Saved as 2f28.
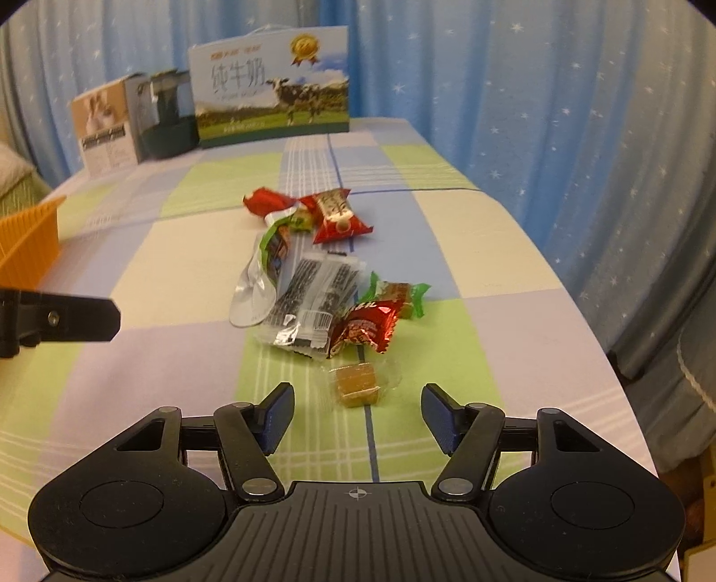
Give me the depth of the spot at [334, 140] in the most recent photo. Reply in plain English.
It's about 50.1 cm away.

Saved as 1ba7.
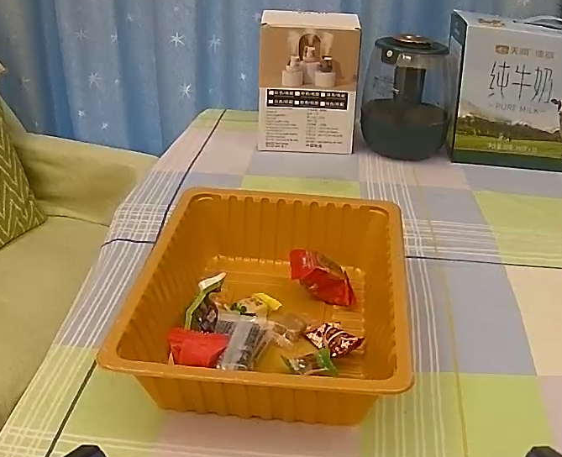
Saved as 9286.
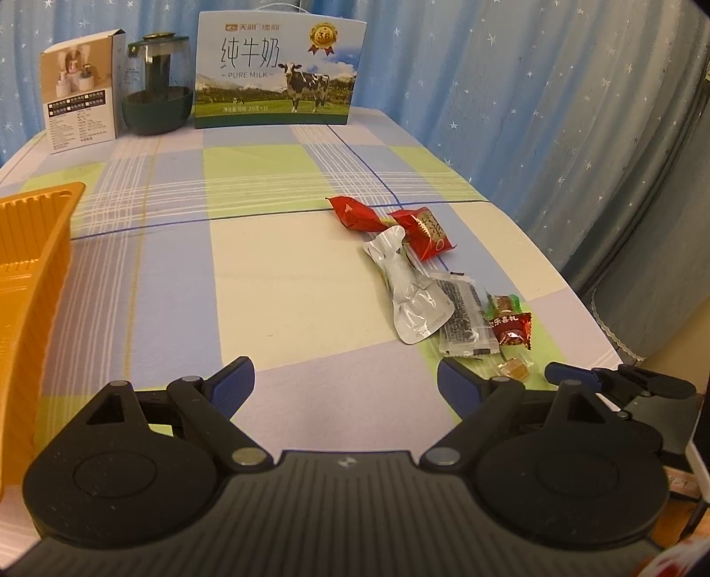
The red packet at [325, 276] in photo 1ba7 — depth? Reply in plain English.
Roughly 56.1 cm from the viewpoint.

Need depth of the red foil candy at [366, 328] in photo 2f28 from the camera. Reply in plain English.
Approximately 18.1 cm.

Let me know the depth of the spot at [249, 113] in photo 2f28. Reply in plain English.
Maybe 48.9 cm.

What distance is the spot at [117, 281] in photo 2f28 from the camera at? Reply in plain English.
Approximately 25.5 cm.

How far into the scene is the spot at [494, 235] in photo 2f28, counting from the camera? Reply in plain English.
Roughly 29.5 cm.

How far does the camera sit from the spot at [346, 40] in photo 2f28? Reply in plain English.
It's about 42.0 cm away.

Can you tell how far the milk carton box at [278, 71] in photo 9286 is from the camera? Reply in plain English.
The depth is 45.0 cm.

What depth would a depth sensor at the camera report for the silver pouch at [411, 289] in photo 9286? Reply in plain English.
I'd estimate 26.6 cm.

